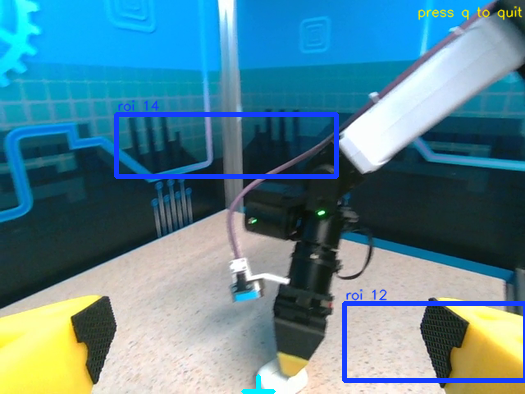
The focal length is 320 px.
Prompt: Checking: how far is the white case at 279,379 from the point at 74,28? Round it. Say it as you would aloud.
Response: Sixty-eight centimetres.

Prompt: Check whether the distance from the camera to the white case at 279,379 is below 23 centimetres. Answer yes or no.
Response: No.

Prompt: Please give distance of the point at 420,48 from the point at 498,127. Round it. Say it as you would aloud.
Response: Twenty-one centimetres.

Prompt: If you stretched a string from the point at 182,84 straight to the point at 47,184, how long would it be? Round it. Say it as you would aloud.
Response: Thirty-nine centimetres.

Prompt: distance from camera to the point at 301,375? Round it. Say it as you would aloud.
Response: Thirty-eight centimetres.

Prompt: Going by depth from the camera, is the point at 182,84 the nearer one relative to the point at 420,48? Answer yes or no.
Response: No.

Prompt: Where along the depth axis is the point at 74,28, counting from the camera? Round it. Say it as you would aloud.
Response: Fifty-nine centimetres.

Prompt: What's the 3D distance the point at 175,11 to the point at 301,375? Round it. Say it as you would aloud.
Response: Eighty centimetres.

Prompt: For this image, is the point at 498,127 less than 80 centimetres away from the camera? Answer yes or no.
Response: Yes.

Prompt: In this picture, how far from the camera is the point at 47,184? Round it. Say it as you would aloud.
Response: Sixty centimetres.

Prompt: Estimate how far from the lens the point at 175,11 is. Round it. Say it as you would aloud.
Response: Seventy-six centimetres.

